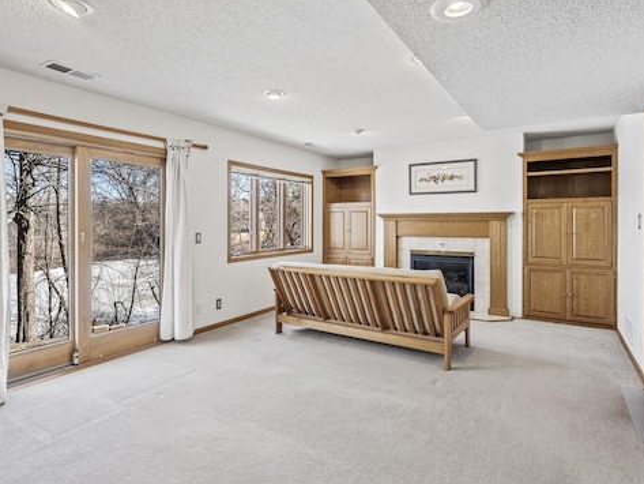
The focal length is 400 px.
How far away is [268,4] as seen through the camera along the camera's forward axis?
6.86ft

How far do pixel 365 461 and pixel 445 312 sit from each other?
1.59 metres

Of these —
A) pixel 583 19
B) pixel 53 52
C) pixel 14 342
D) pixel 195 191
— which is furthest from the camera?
pixel 195 191

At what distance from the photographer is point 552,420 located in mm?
2516

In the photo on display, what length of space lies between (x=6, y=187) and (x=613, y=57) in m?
4.21

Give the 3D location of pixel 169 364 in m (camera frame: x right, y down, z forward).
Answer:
(-1.34, 1.07, 3.57)

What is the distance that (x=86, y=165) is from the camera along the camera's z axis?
11.8 ft

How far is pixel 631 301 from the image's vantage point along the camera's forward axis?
3.77 m

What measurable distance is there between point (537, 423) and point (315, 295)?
219 cm

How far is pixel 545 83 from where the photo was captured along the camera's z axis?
104 inches

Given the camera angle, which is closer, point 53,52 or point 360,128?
point 53,52

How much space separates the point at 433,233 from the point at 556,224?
155 cm

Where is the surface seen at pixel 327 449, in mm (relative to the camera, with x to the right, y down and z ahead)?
(31, 1143, 2251)

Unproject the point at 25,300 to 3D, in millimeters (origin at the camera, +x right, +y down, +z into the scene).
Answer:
(-2443, 479, 3345)

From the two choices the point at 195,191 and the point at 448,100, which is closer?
the point at 448,100

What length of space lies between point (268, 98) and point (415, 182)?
9.93ft

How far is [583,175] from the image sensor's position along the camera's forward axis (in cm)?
518

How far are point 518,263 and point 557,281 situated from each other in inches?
19.5

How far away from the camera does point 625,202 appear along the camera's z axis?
4.07 m

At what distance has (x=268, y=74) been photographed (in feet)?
10.2

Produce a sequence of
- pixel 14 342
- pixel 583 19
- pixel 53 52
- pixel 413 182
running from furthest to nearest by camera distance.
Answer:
pixel 413 182 > pixel 14 342 > pixel 53 52 > pixel 583 19

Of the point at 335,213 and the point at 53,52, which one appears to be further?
the point at 335,213

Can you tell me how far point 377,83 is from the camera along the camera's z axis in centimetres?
332
